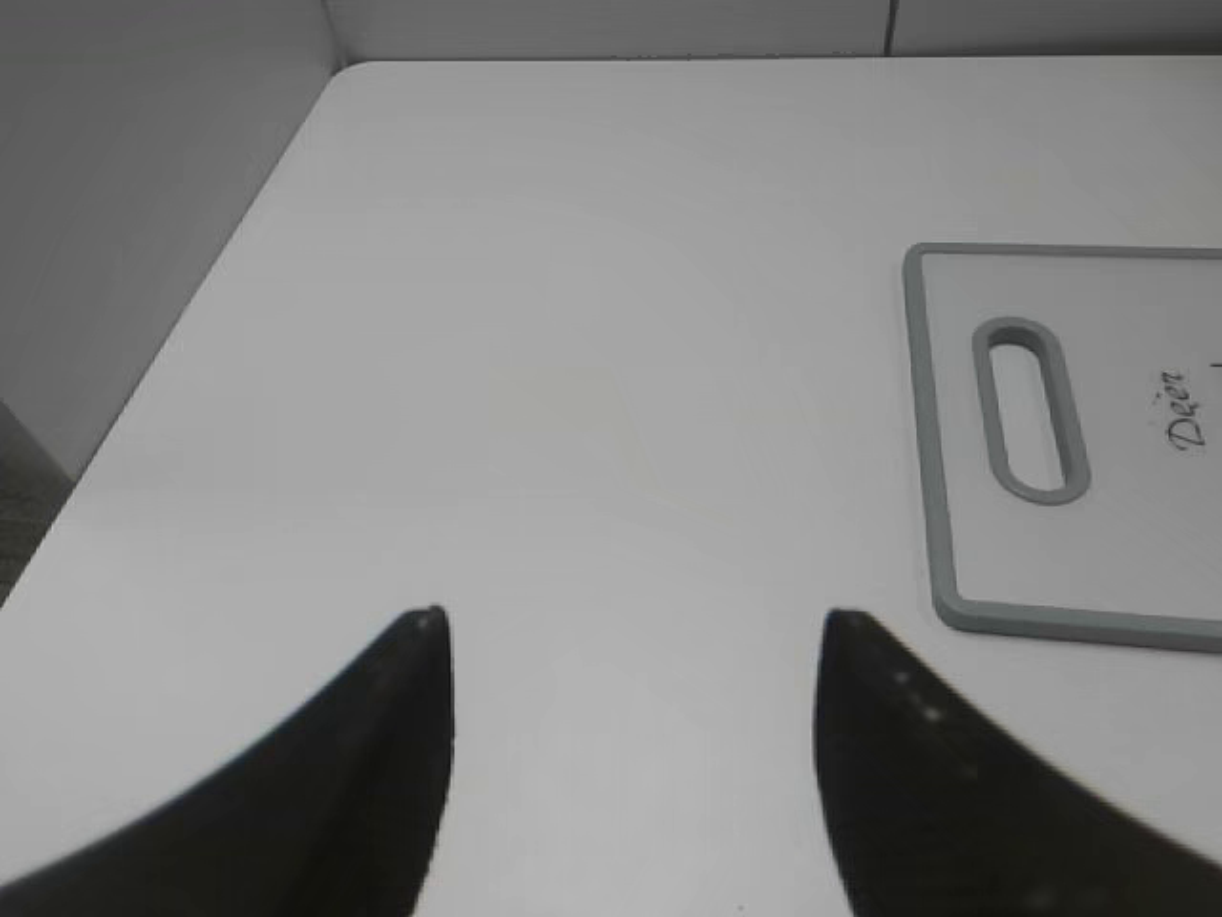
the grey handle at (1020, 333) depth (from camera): 46cm
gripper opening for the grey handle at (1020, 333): 4cm
